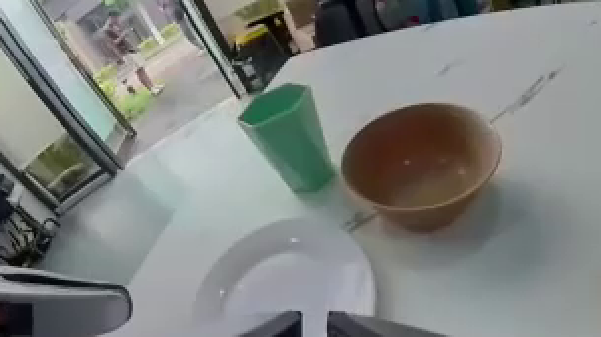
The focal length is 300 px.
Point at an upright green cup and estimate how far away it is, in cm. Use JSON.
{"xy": [286, 139], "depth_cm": 25.0}
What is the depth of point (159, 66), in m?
2.756
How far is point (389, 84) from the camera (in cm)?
39.7
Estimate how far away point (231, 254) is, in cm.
25.9
